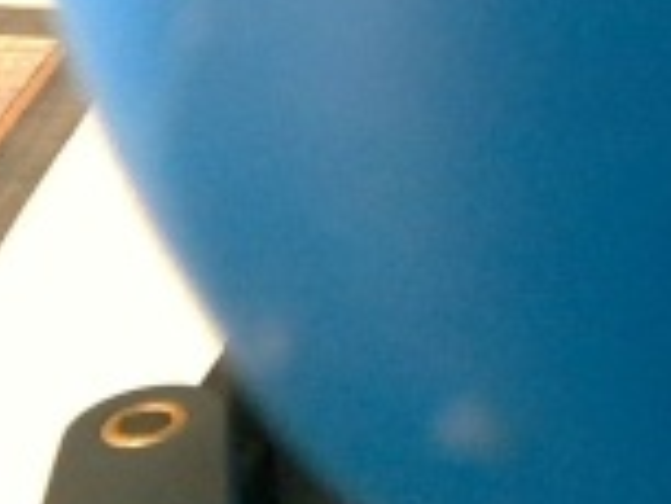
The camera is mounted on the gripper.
The scene depth at the spot at (203, 457) is 3.3in.
The spot at (177, 484) is at a depth of 3.2in.
Comparing how far the spot at (111, 308) and the spot at (278, 475) are from the camera, the farther is the spot at (111, 308).
The vector from the spot at (177, 484) to the spot at (89, 436) has a length of 0.4in.
The spot at (278, 475) and the spot at (182, 488) are 0.5in apart.
The camera is separated from the spot at (89, 436) by 3.5in.
The distance of the spot at (111, 308) from the spot at (203, 457) is about 20.6in.
The camera sees the spot at (76, 501) at a depth of 3.2in.
